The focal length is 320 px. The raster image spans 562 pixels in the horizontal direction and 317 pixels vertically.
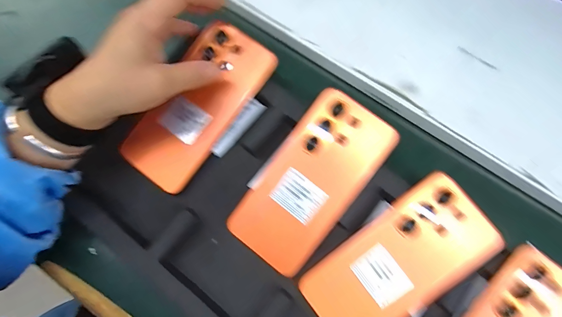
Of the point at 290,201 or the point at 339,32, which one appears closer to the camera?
the point at 290,201

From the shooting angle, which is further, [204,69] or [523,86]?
[523,86]

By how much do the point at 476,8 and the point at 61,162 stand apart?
0.446 meters

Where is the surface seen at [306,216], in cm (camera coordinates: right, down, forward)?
(2.4, 5.4, 29.3)

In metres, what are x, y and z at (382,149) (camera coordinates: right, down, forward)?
(0.092, -0.008, 0.288)

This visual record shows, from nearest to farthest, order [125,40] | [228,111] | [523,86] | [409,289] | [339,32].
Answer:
[125,40] → [409,289] → [228,111] → [523,86] → [339,32]

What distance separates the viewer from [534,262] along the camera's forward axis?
27.0cm

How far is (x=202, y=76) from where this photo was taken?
282 mm

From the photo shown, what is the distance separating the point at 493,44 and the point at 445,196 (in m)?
0.196

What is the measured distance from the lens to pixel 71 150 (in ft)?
0.892

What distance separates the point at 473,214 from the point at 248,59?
0.251 metres

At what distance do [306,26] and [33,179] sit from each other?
36.3 cm

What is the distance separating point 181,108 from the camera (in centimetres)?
30.9

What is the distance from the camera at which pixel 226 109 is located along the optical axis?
31.3 cm

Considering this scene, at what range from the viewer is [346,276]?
0.933 ft

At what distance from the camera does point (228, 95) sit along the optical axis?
1.023ft

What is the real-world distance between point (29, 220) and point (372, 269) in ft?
0.979

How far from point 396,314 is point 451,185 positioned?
0.405ft

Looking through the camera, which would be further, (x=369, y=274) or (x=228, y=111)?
(x=228, y=111)

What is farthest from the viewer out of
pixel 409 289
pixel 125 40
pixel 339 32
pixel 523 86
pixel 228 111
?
pixel 339 32

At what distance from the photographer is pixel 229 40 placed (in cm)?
31.6

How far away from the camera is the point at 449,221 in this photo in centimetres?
27.9

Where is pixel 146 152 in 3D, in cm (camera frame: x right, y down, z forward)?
(-13.2, -0.6, 30.9)
